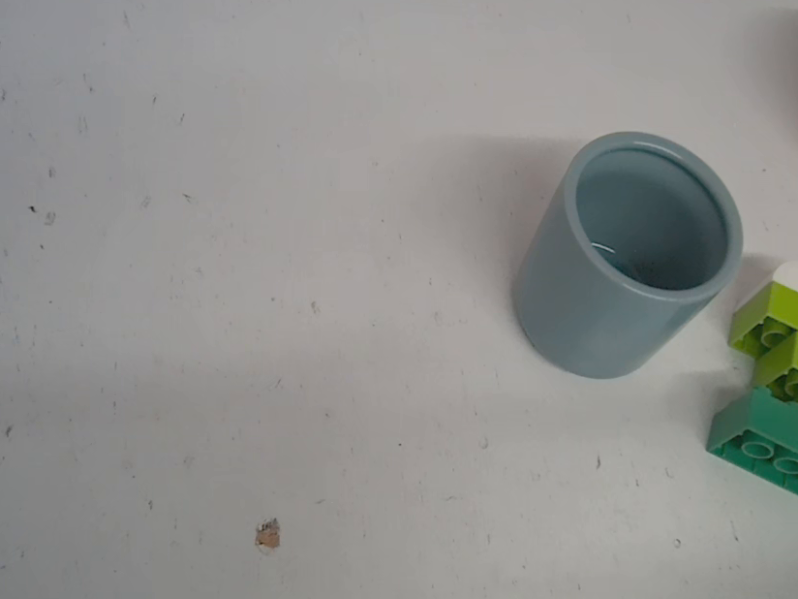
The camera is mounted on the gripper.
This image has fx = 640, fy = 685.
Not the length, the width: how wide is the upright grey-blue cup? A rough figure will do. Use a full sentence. In reality, the upright grey-blue cup is 7 centimeters wide.
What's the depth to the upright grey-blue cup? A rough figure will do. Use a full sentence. From where the picture was taken, the upright grey-blue cup is about 27 centimeters away.
